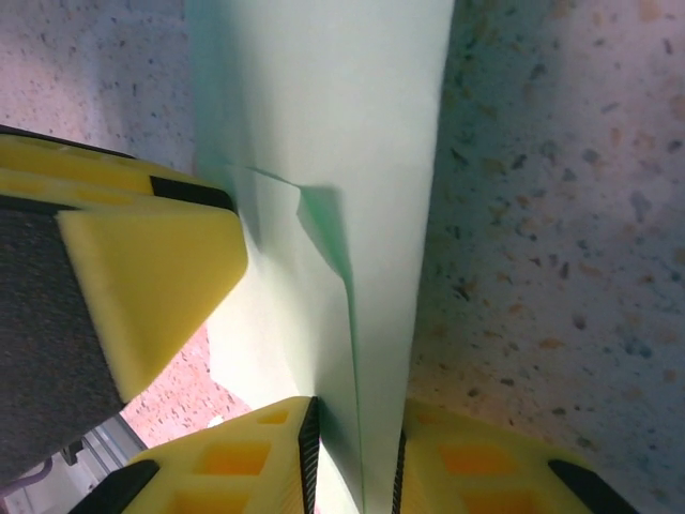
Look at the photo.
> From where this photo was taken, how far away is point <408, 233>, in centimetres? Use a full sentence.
The range from the camera to point <408, 233> is 8.4 centimetres.
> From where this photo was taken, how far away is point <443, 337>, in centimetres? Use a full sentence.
The range from the camera to point <443, 337> is 8.8 centimetres.
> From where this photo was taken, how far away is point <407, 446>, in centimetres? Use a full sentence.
The range from the camera to point <407, 446> is 6.7 centimetres.
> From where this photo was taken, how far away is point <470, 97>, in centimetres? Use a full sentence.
The range from the camera to point <470, 97> is 7.1 centimetres.
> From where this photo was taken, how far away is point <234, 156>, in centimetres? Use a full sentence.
The range from the camera to point <234, 156> is 11.4 centimetres.
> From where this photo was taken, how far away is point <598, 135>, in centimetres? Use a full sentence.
The range from the camera to point <598, 135> is 6.1 centimetres.
